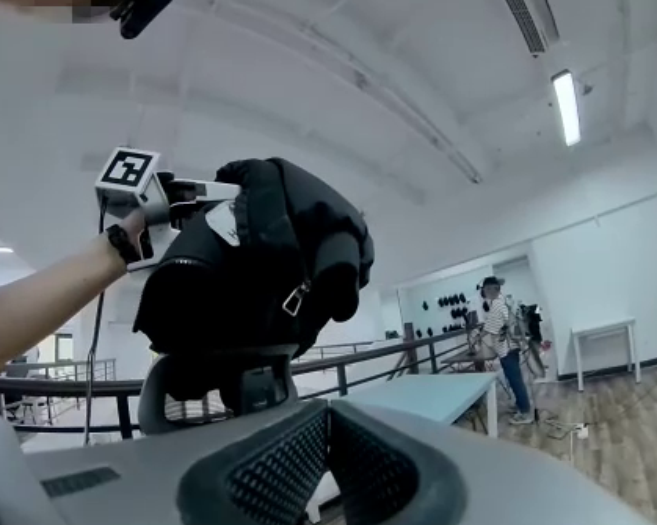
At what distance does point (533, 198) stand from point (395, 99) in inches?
104.42

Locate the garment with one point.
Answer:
(257, 256)

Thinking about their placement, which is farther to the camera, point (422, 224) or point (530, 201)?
point (422, 224)

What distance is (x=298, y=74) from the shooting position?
2041 mm

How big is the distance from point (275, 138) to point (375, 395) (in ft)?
9.44

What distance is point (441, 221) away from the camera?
4.26 metres

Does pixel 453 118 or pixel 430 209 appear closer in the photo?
pixel 453 118

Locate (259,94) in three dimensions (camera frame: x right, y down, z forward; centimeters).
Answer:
(-73.8, -180.6, 223.0)

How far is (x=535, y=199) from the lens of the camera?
113.80 inches

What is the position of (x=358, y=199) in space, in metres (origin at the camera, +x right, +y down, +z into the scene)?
(0.570, -1.214, 4.492)

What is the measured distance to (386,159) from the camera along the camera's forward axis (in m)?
3.39

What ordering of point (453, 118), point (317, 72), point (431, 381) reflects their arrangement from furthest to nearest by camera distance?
point (453, 118) → point (317, 72) → point (431, 381)

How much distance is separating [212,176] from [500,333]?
14.212ft

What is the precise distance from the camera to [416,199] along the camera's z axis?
4.34 m

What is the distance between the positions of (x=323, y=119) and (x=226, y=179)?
2811mm

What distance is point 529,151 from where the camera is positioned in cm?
288.8

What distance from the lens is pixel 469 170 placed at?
10.874 feet

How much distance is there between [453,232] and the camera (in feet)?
13.27
